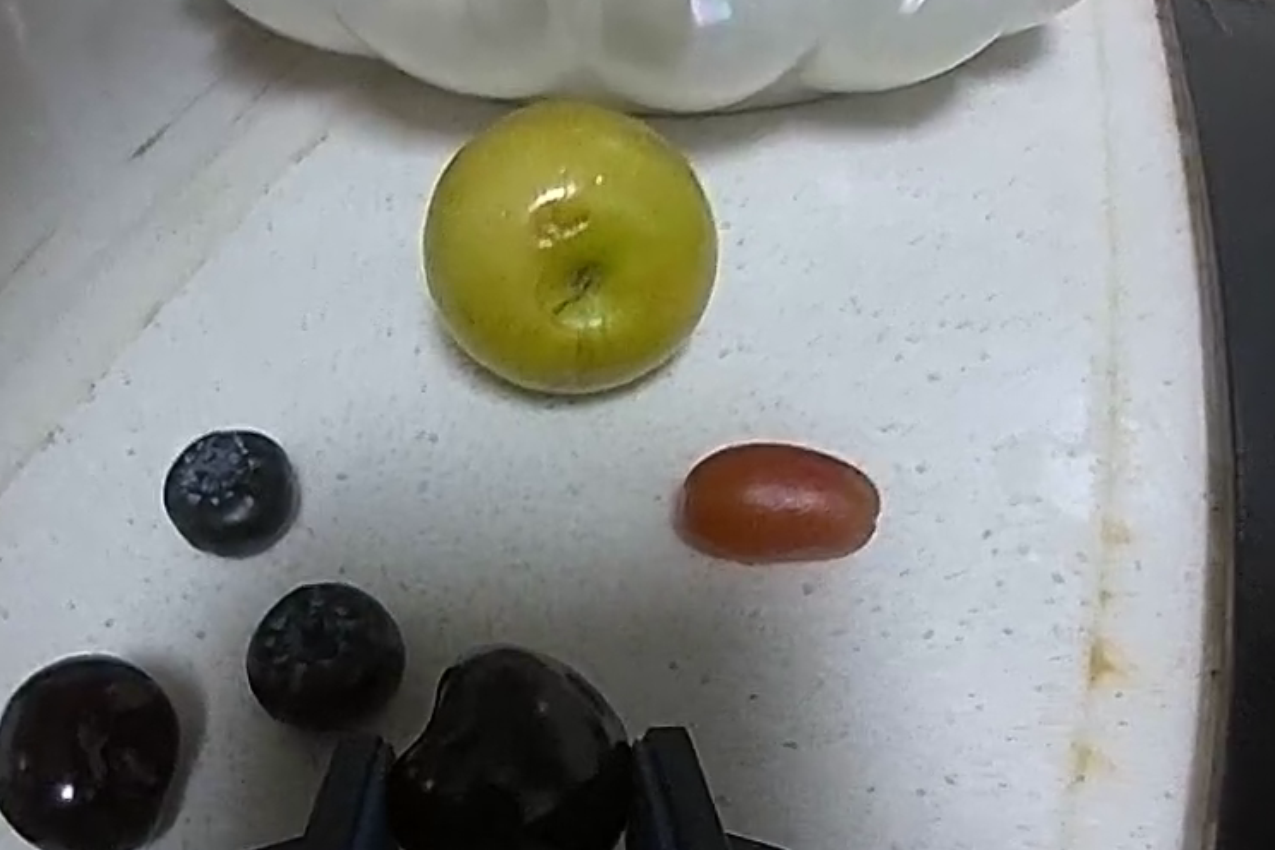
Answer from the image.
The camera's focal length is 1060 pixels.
Query: Thinking about their actual sizes, which is smaller, the dark cherry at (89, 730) or the green fruit at (566, 242)?
Result: The dark cherry.
Query: Is the dark cherry to the left or right of the green fruit at (566, 242) in the image?
Result: Left.
